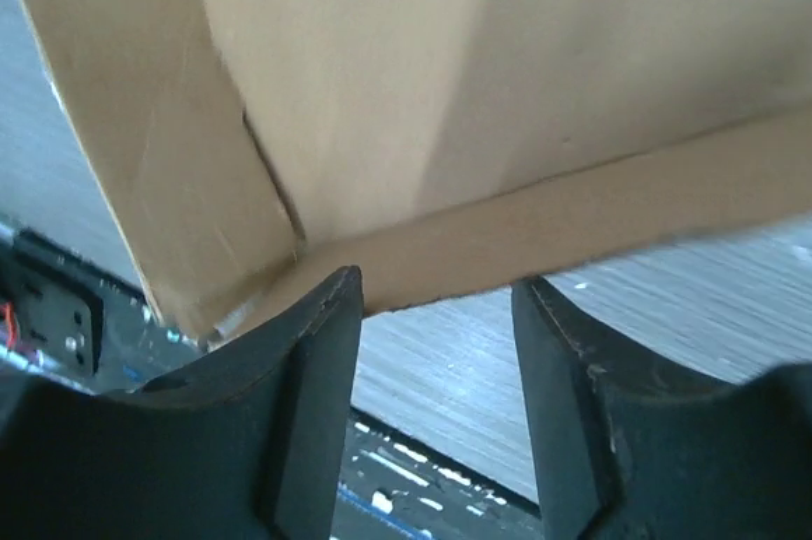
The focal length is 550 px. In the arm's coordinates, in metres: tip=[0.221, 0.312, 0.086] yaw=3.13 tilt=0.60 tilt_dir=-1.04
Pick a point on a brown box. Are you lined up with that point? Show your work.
Brown box: at (468, 79)
Spot straight below the gripper: (481, 213)
Error right in the image ≈ -0.011 m
Error up in the image ≈ 0.045 m
Image right, in the arm's axes = (cos(yaw), sin(yaw)) = (cos(3.13), sin(3.13)) = (-1.000, 0.012)
Image up, in the arm's axes = (-sin(yaw), cos(yaw)) = (-0.012, -1.000)
Move = error right × image right + error up × image up = -0.011 × (-1.000, 0.012) + 0.045 × (-0.012, -1.000) = (0.010, -0.045) m
Target = tip + move = (0.221, 0.312) + (0.010, -0.045) = (0.231, 0.267) m
Length of the move = √(0.010² + (-0.045)²) = 0.046 m
Lined up (within 0.02 m)? 0.046 ≥ 0.02, so no
